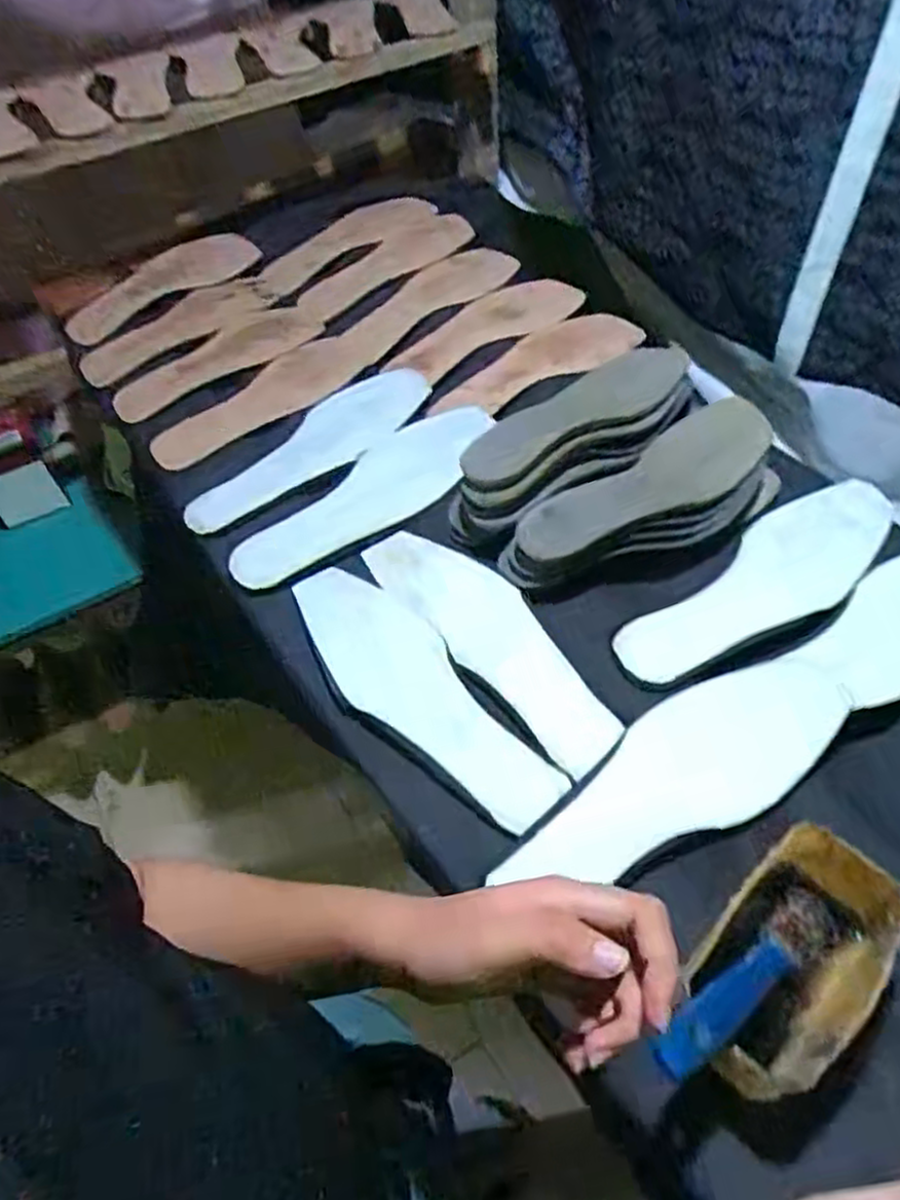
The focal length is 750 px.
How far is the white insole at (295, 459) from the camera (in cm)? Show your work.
Edges: (190, 529), (422, 374)
Real span parallel to the image plane ~ 26.5 cm
Apparent span = sqrt((422 - 190)**2 + (529 - 374)**2) = 279 px
Distance from the camera = focal length * real span / apparent span = 750 * 26.5 / 279 = 71.2 cm
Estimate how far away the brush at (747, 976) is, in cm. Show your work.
Edges: (824, 903), (662, 1067)
Real span parallel to the image plane ~ 11.7 cm
Apparent span = sqrt((824 - 662)**2 + (1067 - 903)**2) = 231 px
Distance from the camera = focal length * real span / apparent span = 750 * 11.7 / 231 = 38.0 cm
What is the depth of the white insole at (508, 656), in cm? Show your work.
Edges: (395, 533), (610, 752)
Real span parallel to the image plane ~ 23.2 cm
Apparent span = sqrt((610 - 395)**2 + (752 - 533)**2) = 307 px
Distance from the camera = focal length * real span / apparent span = 750 * 23.2 / 307 = 56.7 cm
